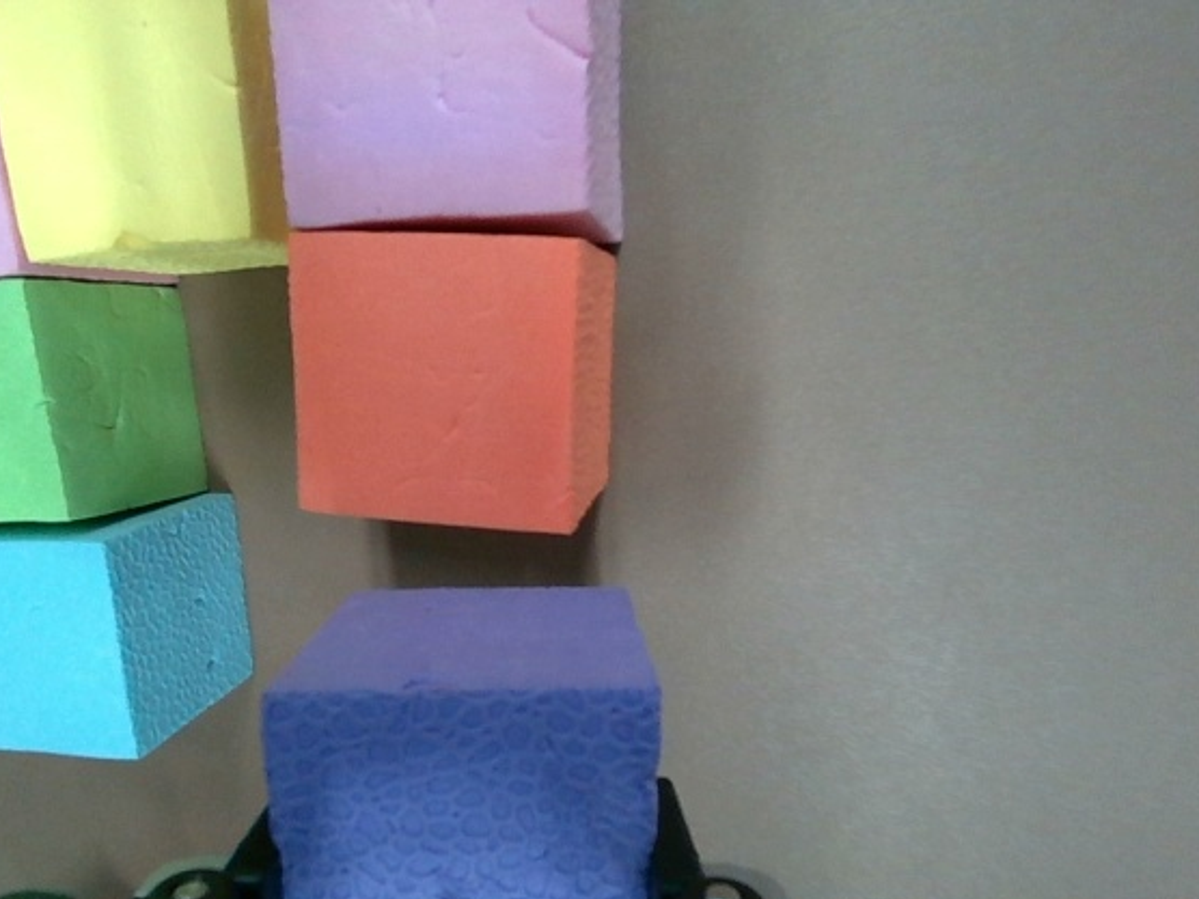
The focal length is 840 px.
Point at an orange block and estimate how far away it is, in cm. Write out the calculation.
Pixel: (451, 350)
Endpoints: (443, 521), (452, 233)
Apparent span = √((452 - 443)² + (521 - 233)²) = 288 px
Real span ≈ 5.8 cm
Distance from the camera = focal length · real span / apparent span = 840 · 5.8 / 288 = 16.9 cm
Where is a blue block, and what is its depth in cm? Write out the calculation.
Pixel: (462, 738)
Endpoints: (272, 811), (654, 811)
Apparent span = 654 - 272 = 382 px
Real span ≈ 5.8 cm
Distance from the camera = focal length · real span / apparent span = 840 · 5.8 / 382 = 12.8 cm
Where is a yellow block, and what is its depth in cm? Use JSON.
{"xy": [134, 108], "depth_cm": 17.2}
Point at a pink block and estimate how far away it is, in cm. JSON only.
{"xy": [466, 113], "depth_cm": 15.8}
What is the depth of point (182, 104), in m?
0.17
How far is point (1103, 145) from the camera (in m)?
0.18
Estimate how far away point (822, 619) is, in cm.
22.2
